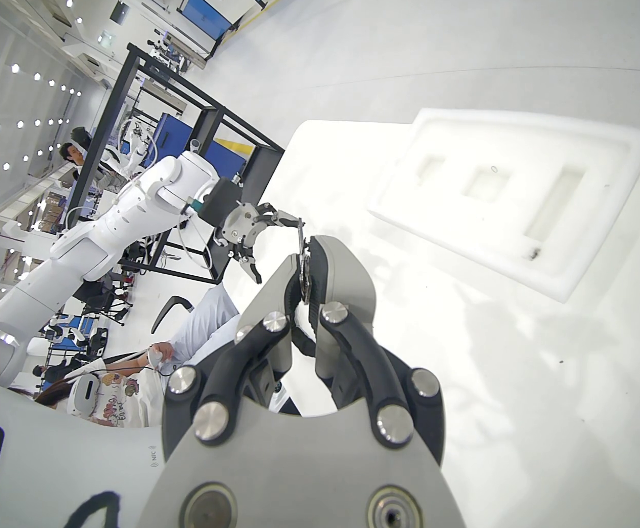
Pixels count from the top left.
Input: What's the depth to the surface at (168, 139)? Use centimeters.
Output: The camera is 182.5cm from the surface at (168, 139).
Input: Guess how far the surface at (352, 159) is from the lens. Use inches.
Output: Roughly 22.0in.
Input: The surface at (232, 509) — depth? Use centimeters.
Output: Estimated at 4.6cm.
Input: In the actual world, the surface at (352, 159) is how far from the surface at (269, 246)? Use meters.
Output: roughly 0.324m
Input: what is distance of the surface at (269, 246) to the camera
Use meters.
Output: Maybe 0.698m.
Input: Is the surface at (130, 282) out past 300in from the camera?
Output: Nope
